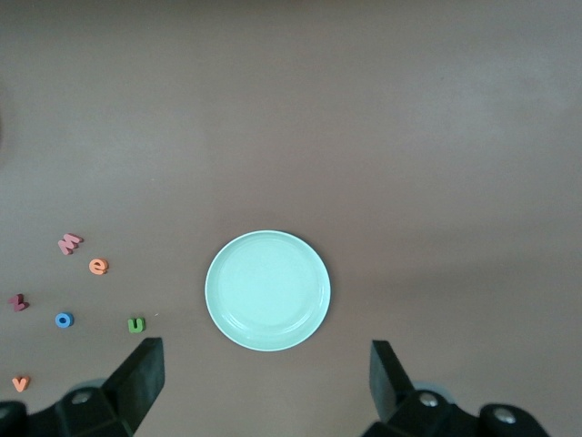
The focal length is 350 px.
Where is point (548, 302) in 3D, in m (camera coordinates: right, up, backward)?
(0.427, -0.138, -0.582)

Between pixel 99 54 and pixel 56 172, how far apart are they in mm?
196

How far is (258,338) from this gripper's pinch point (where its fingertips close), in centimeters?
43.7

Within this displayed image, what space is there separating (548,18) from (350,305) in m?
0.534

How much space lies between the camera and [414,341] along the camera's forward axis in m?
0.590

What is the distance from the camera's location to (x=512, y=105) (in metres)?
0.543

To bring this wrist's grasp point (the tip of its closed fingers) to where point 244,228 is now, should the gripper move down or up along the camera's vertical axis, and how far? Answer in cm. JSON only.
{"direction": "up", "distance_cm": 4.5}

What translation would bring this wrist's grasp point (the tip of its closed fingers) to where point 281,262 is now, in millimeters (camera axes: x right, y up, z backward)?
(-8, -9, -404)

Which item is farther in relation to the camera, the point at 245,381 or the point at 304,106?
the point at 245,381

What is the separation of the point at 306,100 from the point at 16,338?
0.620 m

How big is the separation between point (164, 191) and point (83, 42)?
0.253 metres

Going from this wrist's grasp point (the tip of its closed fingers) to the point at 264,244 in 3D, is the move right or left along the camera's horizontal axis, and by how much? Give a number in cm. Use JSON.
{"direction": "left", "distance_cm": 3.6}

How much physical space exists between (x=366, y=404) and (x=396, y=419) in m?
0.580

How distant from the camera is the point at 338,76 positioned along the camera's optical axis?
536 millimetres

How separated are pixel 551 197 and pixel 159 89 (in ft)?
2.109

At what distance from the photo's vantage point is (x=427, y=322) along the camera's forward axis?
586 millimetres

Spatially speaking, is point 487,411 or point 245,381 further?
point 245,381

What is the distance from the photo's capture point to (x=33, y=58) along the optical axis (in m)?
0.531

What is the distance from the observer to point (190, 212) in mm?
562

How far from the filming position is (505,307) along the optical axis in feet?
1.912

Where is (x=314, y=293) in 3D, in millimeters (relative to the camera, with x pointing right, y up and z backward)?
(34, -119, -570)

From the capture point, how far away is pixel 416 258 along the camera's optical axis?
0.572m

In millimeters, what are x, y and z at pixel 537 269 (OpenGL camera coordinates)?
(404, -82, -575)

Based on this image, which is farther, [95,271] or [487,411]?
[95,271]

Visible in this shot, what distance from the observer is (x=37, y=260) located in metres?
0.571
